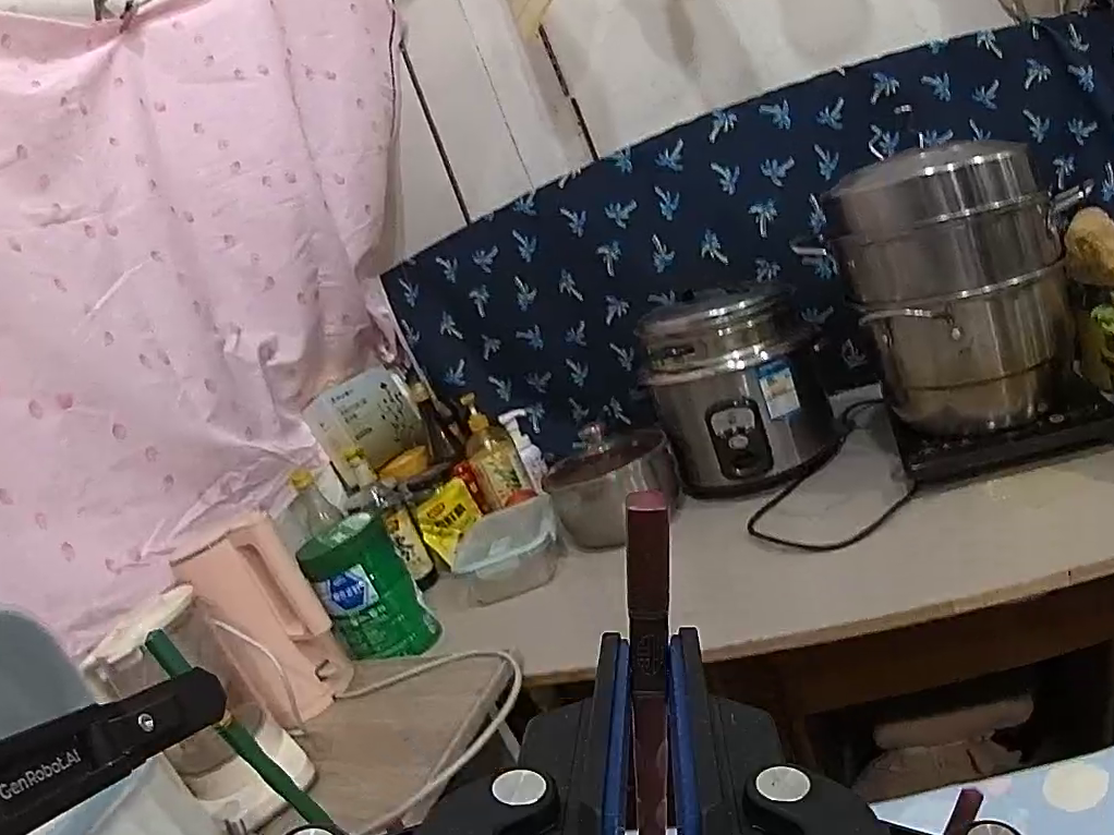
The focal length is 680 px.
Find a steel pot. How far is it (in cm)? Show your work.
Pixel: (590, 491)
Endpoints: (557, 519), (666, 441)
Size in pixels = sqrt((666 - 557)**2 + (519 - 441)**2) = 134 px
Physical size ~ 18.4 cm
Depth = focal length * physical size / size in pixels = 680 * 18.4 / 134 = 93.4 cm
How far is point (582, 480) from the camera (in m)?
0.899
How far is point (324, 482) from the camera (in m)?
1.046
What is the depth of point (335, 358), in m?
1.105
